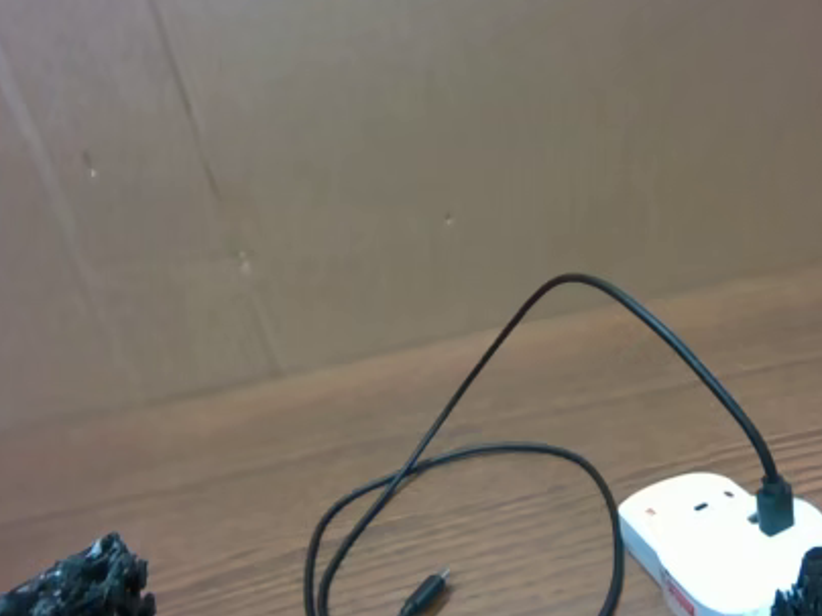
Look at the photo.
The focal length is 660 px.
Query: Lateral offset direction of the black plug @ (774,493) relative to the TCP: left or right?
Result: Right, no doubt.
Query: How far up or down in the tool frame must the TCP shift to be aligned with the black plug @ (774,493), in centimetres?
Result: You'd move 8.9 cm down.
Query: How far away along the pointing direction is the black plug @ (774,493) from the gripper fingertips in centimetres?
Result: Around 13.5 cm forward.
